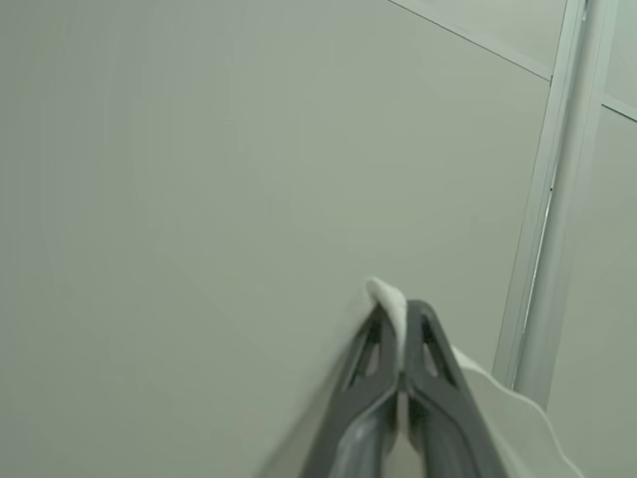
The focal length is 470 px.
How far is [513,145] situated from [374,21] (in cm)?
19.8

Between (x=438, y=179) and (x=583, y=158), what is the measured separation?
0.636 ft

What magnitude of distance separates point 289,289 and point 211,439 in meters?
0.14

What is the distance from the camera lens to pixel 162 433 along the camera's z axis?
40.4cm

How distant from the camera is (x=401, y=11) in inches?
20.18

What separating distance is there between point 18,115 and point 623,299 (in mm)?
623

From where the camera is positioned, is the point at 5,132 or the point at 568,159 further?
the point at 568,159

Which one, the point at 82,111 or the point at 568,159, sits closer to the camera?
the point at 82,111

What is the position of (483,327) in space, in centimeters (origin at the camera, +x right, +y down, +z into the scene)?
(17.2, 9.3, 46.8)

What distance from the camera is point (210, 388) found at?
416 millimetres

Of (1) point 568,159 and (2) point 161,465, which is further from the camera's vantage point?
(1) point 568,159

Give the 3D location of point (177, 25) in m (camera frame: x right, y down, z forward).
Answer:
(-0.122, -0.189, 0.464)

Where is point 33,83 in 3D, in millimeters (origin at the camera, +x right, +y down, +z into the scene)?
(-226, -124, 433)

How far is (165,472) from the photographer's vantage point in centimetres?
39.9

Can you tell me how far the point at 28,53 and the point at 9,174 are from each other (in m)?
0.10

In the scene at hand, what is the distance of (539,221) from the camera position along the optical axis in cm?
50.0

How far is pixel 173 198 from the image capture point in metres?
0.44

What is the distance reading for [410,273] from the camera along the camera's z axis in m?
0.46

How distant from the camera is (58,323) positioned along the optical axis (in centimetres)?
40.6

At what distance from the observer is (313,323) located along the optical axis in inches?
17.31

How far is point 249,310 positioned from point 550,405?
1.093 feet
